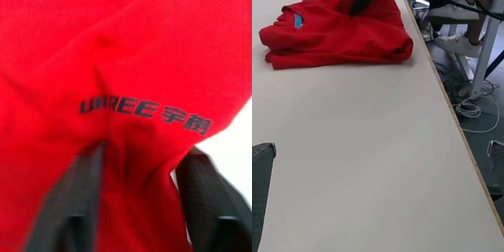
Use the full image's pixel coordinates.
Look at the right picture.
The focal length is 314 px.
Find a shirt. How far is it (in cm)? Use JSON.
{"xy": [332, 28], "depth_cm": 45.5}
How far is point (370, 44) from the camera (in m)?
0.423
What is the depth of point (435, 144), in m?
0.303
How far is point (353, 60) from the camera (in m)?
0.424
